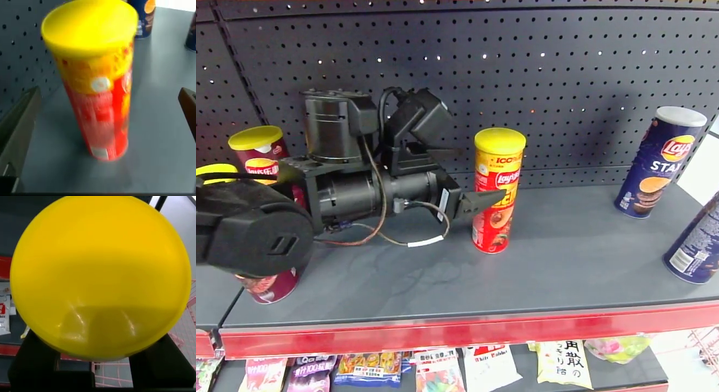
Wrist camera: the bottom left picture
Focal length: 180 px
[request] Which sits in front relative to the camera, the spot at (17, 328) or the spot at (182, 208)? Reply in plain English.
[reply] Looking at the spot at (17, 328) and the spot at (182, 208), the camera sits closer to the spot at (17, 328).
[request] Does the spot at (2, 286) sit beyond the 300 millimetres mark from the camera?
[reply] yes
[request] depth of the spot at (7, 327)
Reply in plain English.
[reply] The distance from the camera to the spot at (7, 327) comes out to 621 millimetres.
